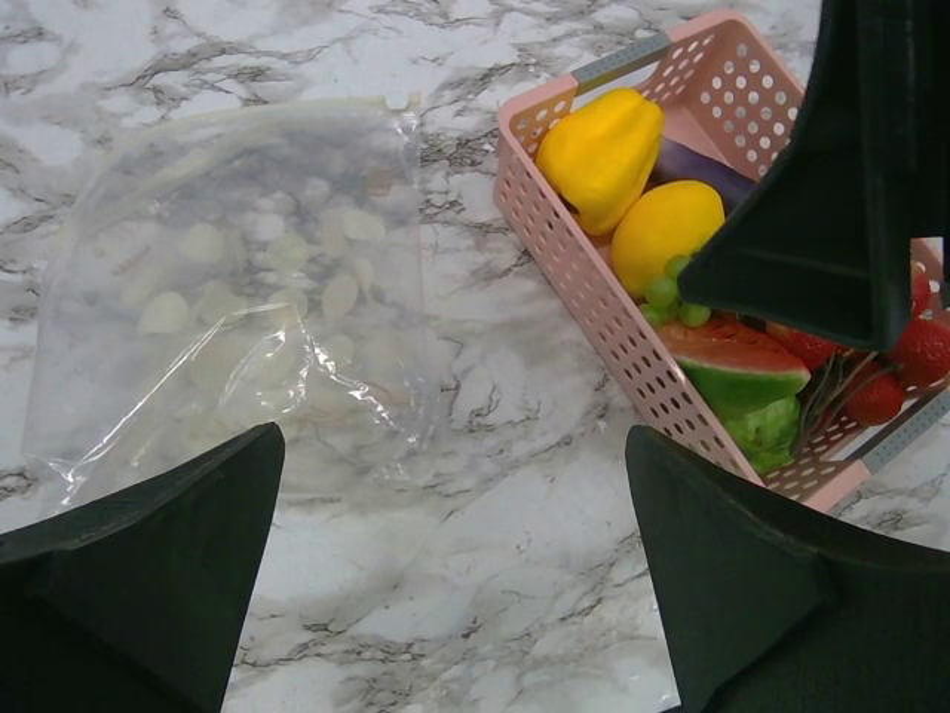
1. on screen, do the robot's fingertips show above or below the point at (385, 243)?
The robot's fingertips appear below the point at (385, 243) in the 2D image.
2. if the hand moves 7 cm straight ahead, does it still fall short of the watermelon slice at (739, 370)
yes
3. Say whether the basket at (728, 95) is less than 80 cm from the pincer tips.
yes
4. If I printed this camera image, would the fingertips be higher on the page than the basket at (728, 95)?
No.
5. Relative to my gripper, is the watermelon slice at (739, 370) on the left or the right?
Right, no doubt.
